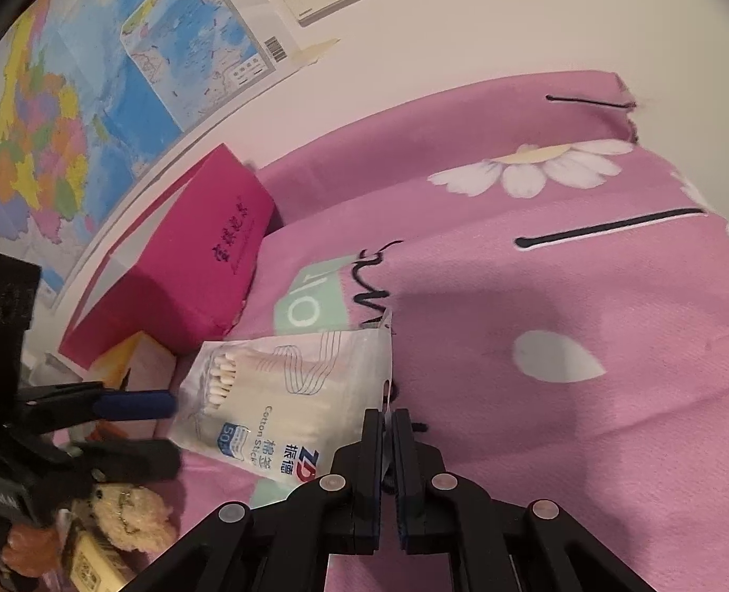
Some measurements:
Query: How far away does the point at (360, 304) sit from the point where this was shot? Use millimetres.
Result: 178 millimetres
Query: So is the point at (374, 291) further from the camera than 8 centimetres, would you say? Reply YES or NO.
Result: YES
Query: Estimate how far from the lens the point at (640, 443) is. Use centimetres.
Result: 7.0 centimetres
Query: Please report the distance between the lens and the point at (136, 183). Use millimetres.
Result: 347 millimetres
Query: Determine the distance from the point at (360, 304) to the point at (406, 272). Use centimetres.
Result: 3.0 centimetres
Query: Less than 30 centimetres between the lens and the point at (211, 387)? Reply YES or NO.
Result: YES
